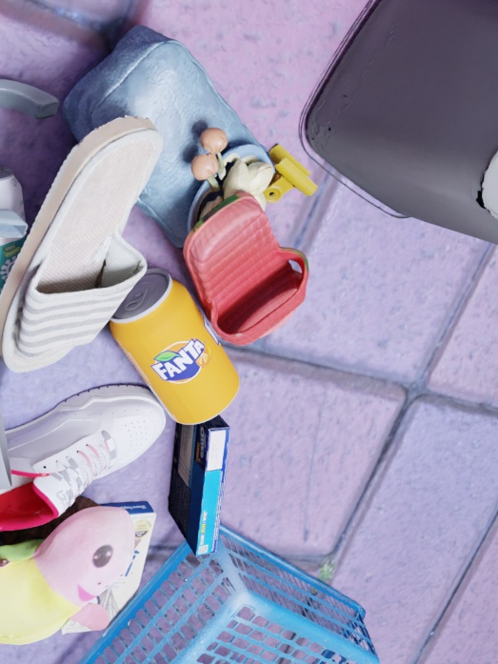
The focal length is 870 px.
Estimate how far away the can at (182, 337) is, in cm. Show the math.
Edge pixels: (132, 288), (220, 413)
Real size parallel to the image plane ≈ 14.3 cm
Apparent size = √((220 − 132)² + (413 − 288)²) = 153 px
Distance from the camera = focal length × real size / apparent size = 870 × 14.3 / 153 = 81.3 cm
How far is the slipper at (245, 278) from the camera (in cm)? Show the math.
Edge pixels: (197, 223), (284, 322)
Real size parallel to the image plane ≈ 11.7 cm
Apparent size = √((284 − 197)² + (322 − 223)²) = 132 px
Distance from the camera = focal length × real size / apparent size = 870 × 11.7 / 132 = 77.1 cm
